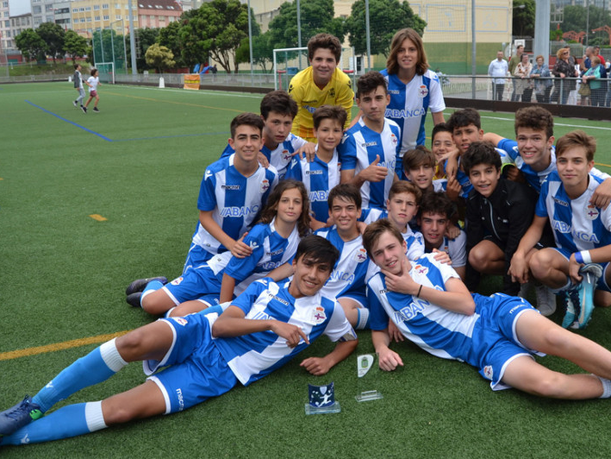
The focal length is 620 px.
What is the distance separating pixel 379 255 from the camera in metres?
3.55

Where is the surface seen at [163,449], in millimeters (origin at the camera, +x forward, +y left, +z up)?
(2889, 653, -1010)

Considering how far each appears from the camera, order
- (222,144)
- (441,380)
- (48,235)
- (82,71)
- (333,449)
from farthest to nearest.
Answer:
(82,71) → (222,144) → (48,235) → (441,380) → (333,449)

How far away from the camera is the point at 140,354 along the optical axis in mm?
3063

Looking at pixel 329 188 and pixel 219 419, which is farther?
pixel 329 188

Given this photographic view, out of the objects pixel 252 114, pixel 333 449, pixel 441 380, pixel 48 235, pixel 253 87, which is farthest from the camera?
pixel 253 87

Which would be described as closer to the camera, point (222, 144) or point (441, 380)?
point (441, 380)

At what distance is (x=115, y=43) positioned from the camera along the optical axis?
225 ft

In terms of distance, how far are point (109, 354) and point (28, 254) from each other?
356 centimetres

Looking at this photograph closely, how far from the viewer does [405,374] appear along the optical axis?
11.5ft

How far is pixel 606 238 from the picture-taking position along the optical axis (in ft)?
12.5

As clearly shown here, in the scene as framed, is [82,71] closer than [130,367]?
No

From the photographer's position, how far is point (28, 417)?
9.64ft

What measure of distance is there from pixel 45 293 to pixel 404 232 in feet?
9.49

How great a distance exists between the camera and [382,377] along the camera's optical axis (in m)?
3.47

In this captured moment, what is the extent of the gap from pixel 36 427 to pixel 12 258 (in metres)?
3.44

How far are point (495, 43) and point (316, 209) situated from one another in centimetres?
3143

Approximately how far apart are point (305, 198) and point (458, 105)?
1730 cm

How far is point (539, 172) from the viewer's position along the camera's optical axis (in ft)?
13.7

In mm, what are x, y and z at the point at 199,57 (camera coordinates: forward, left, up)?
(57774, 9757, 15870)

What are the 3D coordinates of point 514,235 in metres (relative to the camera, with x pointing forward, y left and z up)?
(4.10, -1.40, -0.04)

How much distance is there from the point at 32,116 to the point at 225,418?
2204 centimetres

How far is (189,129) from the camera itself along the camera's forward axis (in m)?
17.0
